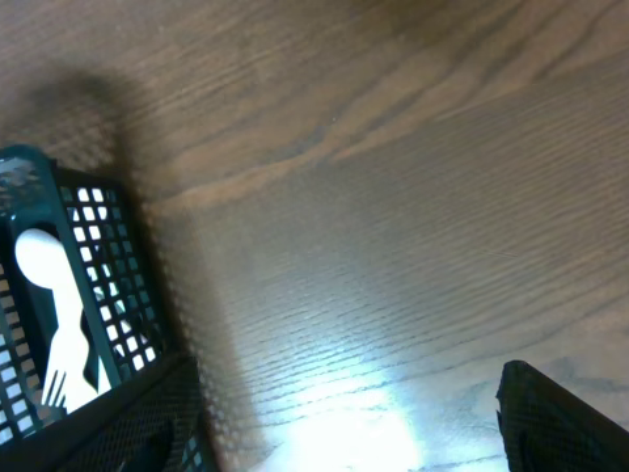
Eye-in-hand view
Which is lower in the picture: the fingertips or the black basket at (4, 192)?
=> The fingertips.
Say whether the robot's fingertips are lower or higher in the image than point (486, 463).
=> Higher.
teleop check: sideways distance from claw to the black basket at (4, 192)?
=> Left: 0.226 m.
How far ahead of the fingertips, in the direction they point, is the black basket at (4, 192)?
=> 0.190 m.
